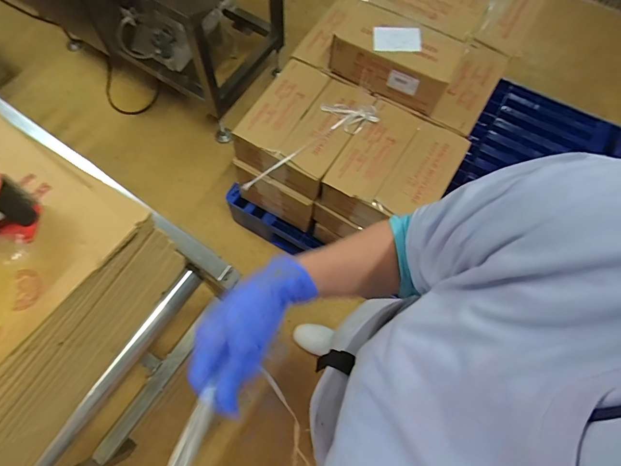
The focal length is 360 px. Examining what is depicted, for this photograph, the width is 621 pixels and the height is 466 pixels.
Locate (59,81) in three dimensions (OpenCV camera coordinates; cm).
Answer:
(-109.4, -65.9, 151.3)

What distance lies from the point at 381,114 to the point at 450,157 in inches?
7.94

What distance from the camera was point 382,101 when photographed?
952 millimetres

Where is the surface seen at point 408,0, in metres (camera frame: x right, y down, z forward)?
(0.232, -0.556, 0.885)

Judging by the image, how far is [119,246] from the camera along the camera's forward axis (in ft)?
1.16

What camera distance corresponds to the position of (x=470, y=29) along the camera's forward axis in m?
0.91

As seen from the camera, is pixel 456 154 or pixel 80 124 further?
pixel 80 124

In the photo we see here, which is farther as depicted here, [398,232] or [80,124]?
[80,124]

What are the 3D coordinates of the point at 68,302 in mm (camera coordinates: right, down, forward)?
(-235, 67, 337)

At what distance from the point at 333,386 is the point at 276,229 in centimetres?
83.3

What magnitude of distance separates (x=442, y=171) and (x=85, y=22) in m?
1.32

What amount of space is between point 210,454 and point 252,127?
0.96 metres

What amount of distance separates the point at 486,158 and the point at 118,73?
151.3cm

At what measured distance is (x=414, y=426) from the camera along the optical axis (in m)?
0.24

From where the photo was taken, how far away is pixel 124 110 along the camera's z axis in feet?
5.04

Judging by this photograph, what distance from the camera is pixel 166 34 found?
1033 millimetres

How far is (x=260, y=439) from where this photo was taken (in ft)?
3.60

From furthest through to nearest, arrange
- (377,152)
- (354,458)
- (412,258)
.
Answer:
(377,152) > (412,258) > (354,458)

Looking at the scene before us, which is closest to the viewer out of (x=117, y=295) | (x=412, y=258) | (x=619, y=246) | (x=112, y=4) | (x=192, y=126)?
(x=619, y=246)

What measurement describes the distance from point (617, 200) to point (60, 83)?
6.300 ft

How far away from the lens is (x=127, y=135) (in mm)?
1431

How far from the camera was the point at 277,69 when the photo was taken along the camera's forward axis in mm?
1605

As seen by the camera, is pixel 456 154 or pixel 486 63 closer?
pixel 456 154
